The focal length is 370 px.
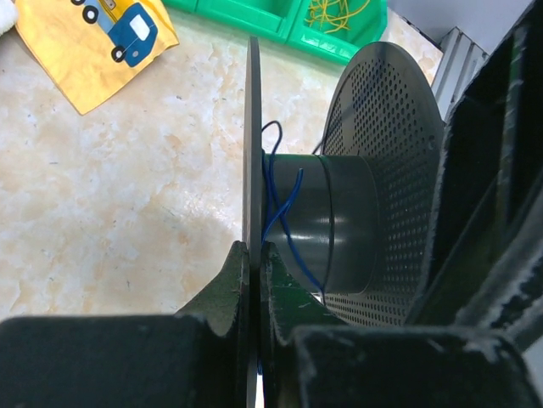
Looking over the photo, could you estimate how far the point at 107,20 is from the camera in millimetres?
386

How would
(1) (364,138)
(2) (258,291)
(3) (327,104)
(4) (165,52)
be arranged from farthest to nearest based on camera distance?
(3) (327,104) → (4) (165,52) → (1) (364,138) → (2) (258,291)

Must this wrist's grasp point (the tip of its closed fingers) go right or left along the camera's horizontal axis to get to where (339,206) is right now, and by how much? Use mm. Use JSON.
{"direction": "right", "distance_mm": 38}

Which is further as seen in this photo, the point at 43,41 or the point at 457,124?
the point at 43,41

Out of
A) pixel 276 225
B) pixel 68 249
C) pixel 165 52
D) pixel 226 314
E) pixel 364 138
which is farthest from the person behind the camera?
pixel 165 52

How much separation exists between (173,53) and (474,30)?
0.55 meters

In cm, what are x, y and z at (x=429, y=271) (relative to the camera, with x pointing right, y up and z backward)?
(3.3, -1.4, -7.7)

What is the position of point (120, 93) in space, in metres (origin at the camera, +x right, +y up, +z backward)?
(-0.171, 0.126, -0.409)

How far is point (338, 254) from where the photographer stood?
17.8 cm

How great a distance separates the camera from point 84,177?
0.37 metres

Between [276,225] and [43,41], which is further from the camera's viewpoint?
[43,41]

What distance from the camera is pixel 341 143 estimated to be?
223 millimetres

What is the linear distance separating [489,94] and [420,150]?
0.187 ft

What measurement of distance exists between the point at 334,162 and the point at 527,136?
0.13 metres

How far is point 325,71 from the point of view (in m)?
0.53

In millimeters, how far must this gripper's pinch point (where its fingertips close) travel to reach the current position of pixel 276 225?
25

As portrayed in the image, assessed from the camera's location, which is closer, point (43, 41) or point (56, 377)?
point (56, 377)

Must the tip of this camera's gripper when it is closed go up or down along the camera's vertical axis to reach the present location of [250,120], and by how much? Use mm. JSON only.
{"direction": "up", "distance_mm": 49}

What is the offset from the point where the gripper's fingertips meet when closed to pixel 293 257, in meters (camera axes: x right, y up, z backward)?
(0.016, -0.006, -0.025)

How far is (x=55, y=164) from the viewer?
0.36 meters

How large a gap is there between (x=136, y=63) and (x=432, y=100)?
0.34 meters

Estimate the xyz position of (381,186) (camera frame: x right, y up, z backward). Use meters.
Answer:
(0.052, 0.008, -0.176)

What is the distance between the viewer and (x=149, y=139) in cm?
40.8

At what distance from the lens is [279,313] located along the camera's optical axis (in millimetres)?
79

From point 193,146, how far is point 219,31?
0.17 m

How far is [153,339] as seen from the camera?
0.105 feet

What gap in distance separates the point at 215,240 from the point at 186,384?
384mm
